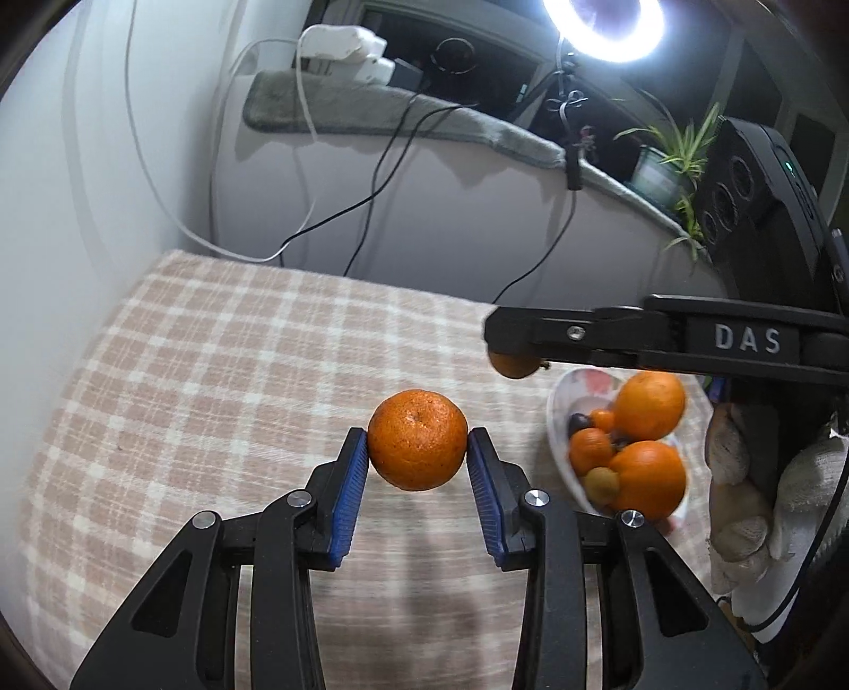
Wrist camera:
**Question:** To bring the round dimpled orange mandarin to the white floral plate @ 563,404, should the robot move it toward the left or the right side of the image?
**Answer:** right

**Question:** From what you can see, is the round dimpled orange mandarin narrow enough to fit between fingers opened to 2.1cm? Yes or no?
**Answer:** no

**Question:** The white floral plate @ 563,404 is where the round dimpled orange mandarin needs to go. Does it have to move closer to the camera or farther from the camera?
**Answer:** farther

